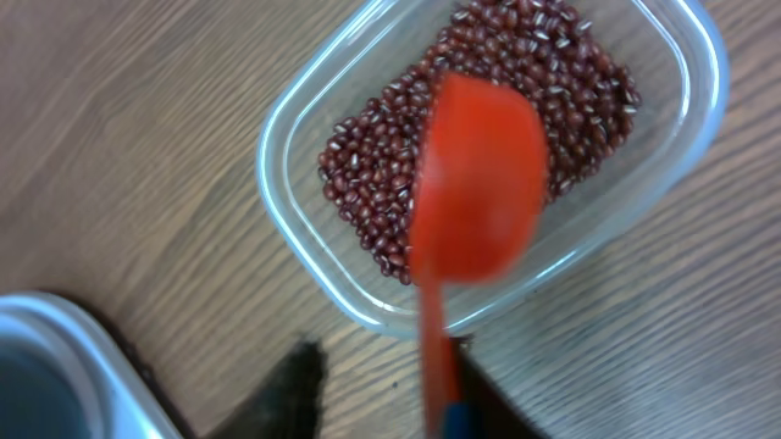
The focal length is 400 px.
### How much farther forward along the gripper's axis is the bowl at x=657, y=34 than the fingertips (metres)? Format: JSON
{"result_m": 0.137}

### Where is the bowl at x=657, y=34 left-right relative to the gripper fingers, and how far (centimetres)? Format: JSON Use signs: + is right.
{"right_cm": 12.9}

